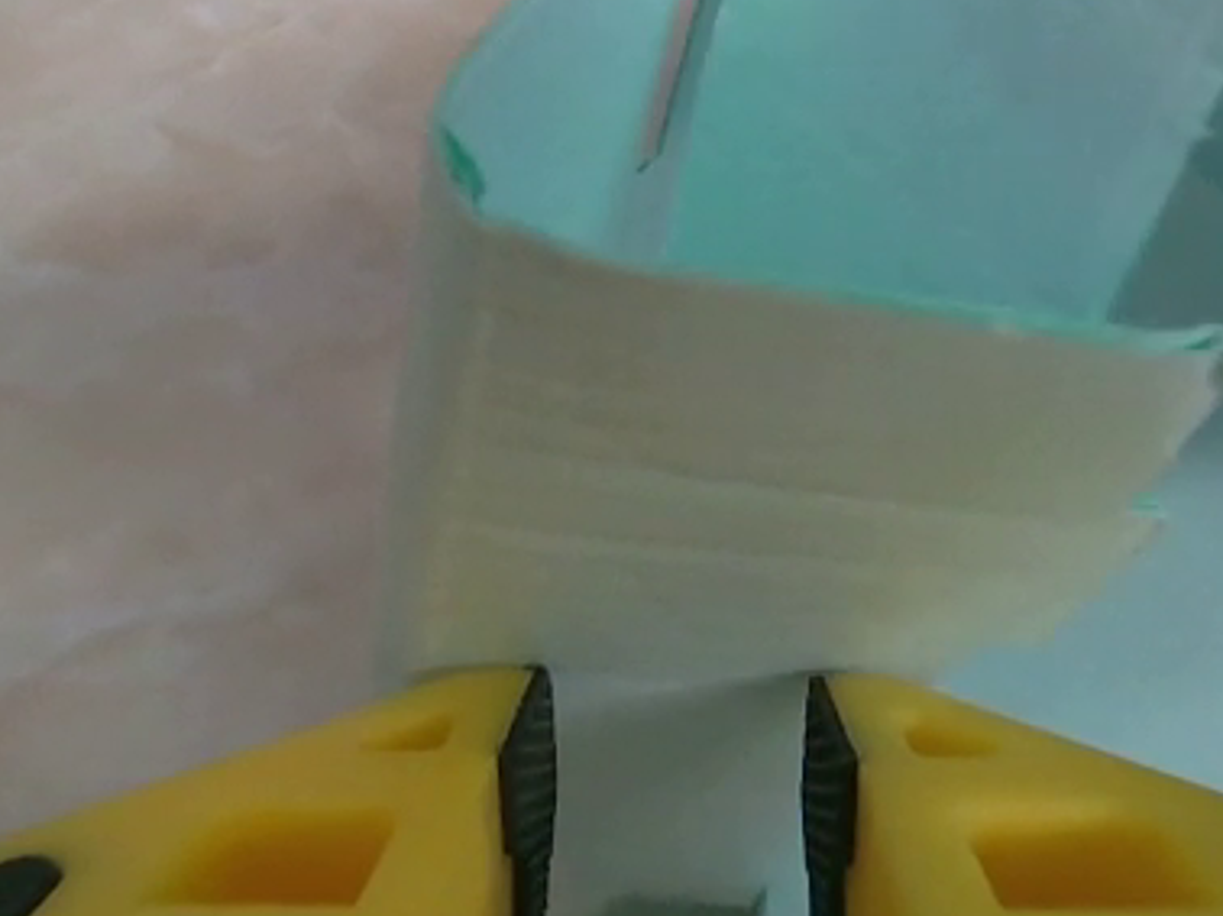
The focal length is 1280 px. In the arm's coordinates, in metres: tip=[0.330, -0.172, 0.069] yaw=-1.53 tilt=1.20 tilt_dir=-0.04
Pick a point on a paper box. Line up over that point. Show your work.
Paper box: pixel (952, 98)
Where the gripper would land: (681, 734)
Gap right in the picture ≈ 0.009 m
Gap up in the picture ≈ 0.027 m
Picture right, in the arm's axes = (cos(yaw), sin(yaw)) = (cos(-1.53), sin(-1.53)) = (0.041, -0.999)
Picture up, in the arm's axes = (-sin(yaw), cos(yaw)) = (0.999, 0.041)
Move = gap right × picture right + gap up × picture up = 0.009 × (0.041, -0.999) + 0.027 × (0.999, 0.041) = (0.027, -0.008) m
Target = tip + move = (0.330, -0.172) + (0.027, -0.008) = (0.357, -0.180) m
Length of the move = √(0.027² + (-0.008)²) = 0.028 m
Lined up already (within 0.02 m)? 0.028 ≥ 0.02, so no
